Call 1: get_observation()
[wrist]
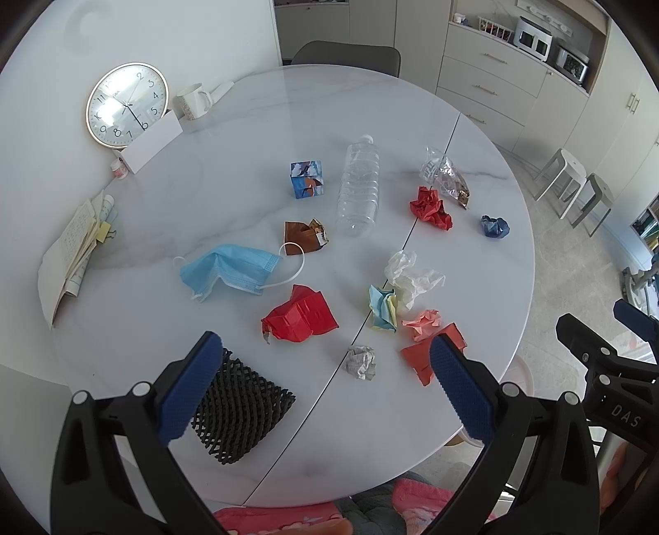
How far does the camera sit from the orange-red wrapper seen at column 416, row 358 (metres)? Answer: About 0.282 m.
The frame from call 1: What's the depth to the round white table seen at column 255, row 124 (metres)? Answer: About 0.545 m.
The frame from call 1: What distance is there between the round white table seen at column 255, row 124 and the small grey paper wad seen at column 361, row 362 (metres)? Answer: About 0.582 m.
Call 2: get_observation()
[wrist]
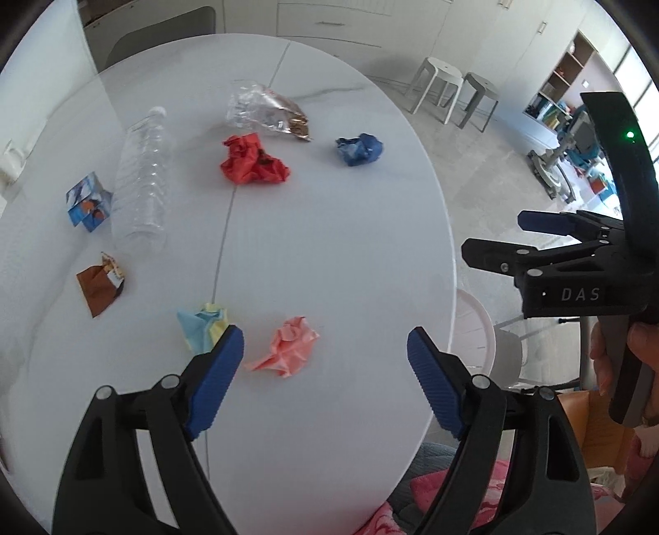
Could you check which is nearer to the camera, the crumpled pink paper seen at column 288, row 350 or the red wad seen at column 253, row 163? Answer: The crumpled pink paper.
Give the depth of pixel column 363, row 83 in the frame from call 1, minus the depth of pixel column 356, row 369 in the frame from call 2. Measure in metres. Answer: 0.437 m.
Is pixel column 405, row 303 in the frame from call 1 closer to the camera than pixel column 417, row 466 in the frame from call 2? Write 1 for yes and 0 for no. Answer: 1
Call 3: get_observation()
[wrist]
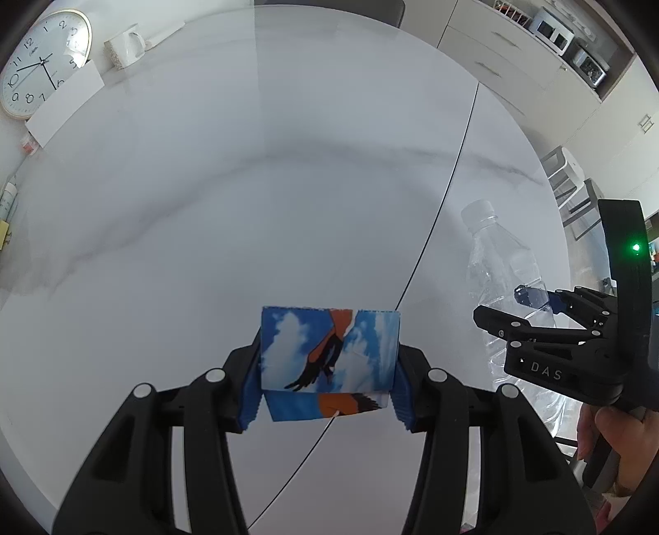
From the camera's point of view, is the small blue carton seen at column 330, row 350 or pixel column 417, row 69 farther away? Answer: Pixel column 417, row 69.
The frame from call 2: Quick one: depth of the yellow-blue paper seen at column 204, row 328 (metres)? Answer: About 0.177 m.
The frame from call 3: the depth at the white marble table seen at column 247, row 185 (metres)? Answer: About 0.211 m.
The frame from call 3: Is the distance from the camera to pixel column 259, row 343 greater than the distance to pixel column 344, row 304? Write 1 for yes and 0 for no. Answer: 0
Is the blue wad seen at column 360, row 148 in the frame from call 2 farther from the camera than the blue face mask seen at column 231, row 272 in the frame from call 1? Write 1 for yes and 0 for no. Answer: 0
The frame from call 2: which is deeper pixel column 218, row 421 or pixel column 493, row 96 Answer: Pixel column 493, row 96.
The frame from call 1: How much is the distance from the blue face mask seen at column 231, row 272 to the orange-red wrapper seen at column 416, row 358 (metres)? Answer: About 0.261 m.
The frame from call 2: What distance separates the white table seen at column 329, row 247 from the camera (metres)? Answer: About 0.237 m.
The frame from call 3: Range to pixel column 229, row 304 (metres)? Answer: About 0.178 m.
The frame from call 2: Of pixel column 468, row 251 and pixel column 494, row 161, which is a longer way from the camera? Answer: Pixel column 494, row 161.
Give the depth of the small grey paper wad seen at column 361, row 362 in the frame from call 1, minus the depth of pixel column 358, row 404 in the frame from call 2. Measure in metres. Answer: 0.080 m.
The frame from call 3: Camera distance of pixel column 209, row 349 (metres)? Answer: About 0.166 m.
